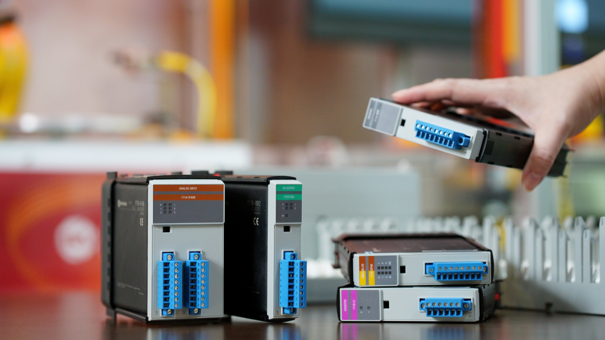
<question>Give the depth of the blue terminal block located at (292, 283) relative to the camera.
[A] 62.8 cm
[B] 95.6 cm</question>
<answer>A</answer>
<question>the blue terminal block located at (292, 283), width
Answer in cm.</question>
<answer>1.8 cm</answer>
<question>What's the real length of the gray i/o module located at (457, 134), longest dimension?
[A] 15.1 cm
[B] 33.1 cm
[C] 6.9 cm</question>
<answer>A</answer>
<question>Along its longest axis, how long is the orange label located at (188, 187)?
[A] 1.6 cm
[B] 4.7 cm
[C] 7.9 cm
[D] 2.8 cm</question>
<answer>B</answer>
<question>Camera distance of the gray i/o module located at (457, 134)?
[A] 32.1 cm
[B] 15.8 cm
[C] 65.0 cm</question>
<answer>C</answer>
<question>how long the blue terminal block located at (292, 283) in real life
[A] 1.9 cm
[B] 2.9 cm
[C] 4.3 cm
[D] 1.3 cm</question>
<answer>C</answer>
